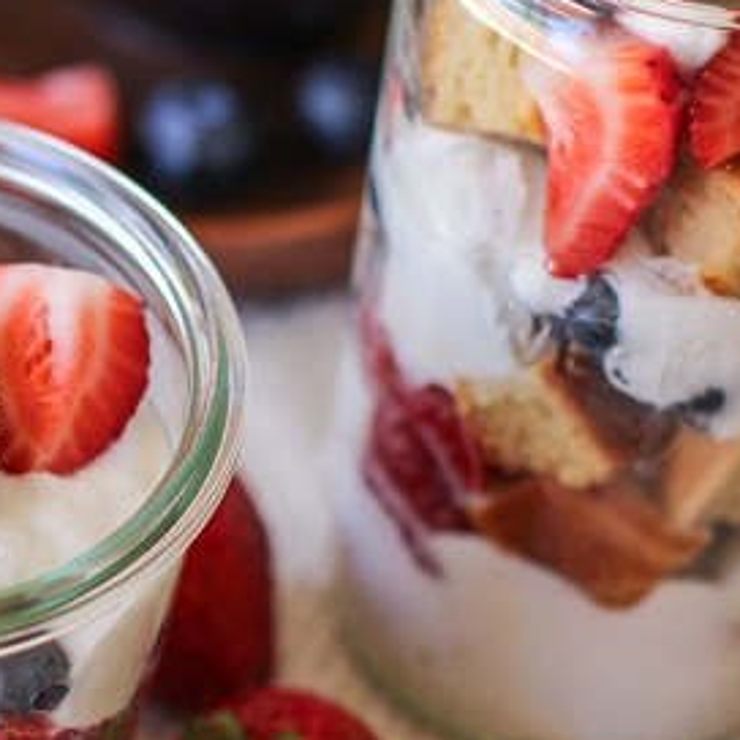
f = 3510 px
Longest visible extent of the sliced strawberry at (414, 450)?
3.4 centimeters.

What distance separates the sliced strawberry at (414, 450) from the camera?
44.0 centimeters from the camera.

